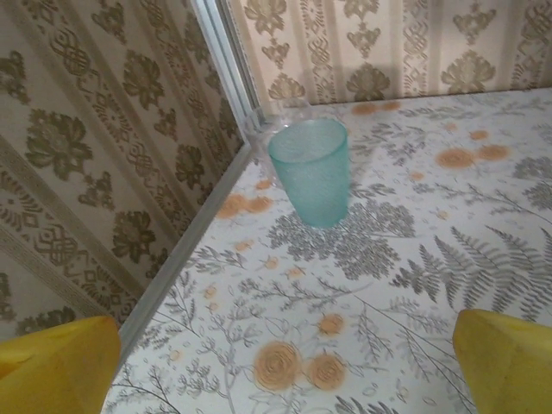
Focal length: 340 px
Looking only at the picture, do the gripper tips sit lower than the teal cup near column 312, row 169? Yes.
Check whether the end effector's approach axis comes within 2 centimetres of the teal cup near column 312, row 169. no
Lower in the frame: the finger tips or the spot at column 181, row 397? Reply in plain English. The spot at column 181, row 397 is lower in the frame.
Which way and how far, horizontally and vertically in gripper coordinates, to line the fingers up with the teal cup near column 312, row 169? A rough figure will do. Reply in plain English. In the tool frame, pointing the fingers straight at the teal cup near column 312, row 169 calls for a shift of 3 centimetres right and 3 centimetres down.
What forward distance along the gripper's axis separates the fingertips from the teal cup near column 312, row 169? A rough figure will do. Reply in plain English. Along the gripper's pointing direction, the teal cup near column 312, row 169 lies ahead of the fingertips by 22 centimetres.
